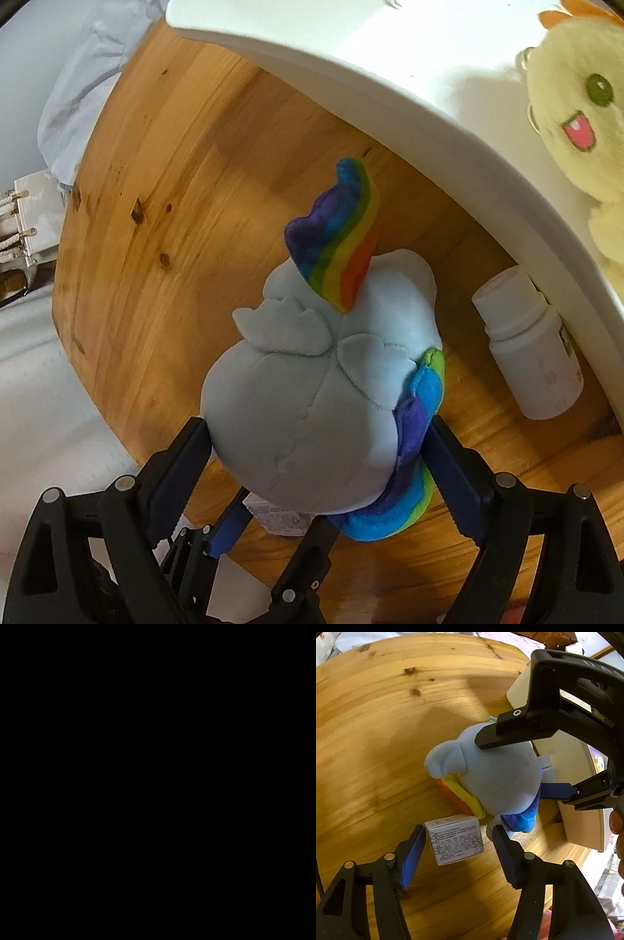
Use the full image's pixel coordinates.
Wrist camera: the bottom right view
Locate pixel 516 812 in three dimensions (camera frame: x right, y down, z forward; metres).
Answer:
(0.039, 0.021, 0.113)

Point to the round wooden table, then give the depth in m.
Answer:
[363,739], 0.117 m

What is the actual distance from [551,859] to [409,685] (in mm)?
343

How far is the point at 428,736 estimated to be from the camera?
14.6cm

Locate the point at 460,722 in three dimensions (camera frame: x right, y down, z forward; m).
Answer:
(-0.011, -0.077, 0.162)

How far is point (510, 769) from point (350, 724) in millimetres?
172

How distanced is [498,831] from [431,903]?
12.1 cm

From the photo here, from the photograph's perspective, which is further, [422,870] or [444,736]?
[444,736]

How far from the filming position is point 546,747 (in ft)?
0.596

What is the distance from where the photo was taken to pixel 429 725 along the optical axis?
148 millimetres

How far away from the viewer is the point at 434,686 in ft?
0.513

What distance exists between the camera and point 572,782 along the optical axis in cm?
16.7

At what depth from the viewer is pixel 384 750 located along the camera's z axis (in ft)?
0.413

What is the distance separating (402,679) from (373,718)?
7.2 centimetres

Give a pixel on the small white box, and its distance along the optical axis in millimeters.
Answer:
[455, 840], 103 millimeters

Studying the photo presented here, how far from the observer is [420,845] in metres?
0.099

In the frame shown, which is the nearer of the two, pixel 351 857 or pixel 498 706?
pixel 351 857

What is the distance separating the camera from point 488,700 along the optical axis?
185mm

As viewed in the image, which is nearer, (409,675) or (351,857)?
(351,857)
